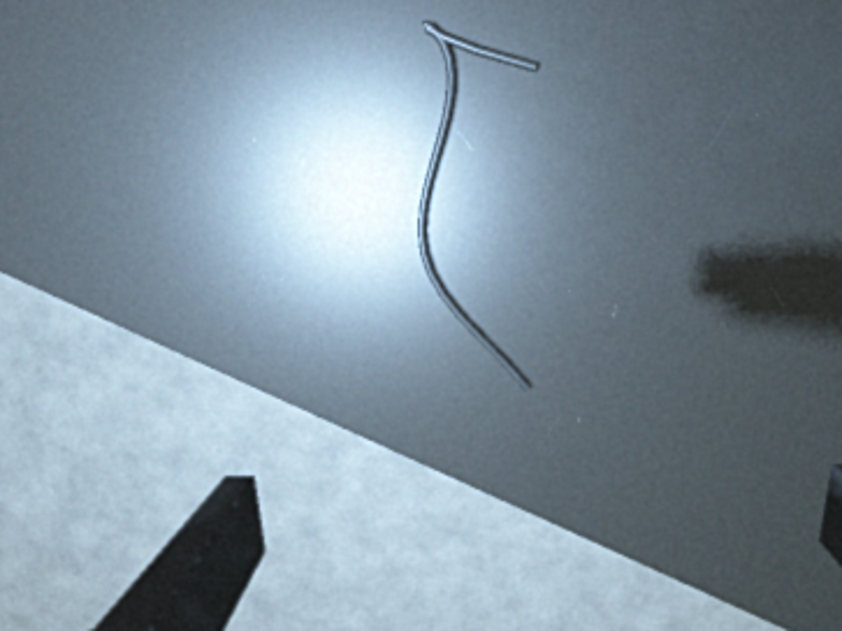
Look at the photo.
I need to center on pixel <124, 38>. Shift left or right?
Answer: left
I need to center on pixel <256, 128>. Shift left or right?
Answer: left
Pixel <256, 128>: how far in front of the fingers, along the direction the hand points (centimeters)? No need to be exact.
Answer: 29 centimeters
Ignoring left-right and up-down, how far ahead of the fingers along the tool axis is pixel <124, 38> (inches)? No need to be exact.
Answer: 12 inches
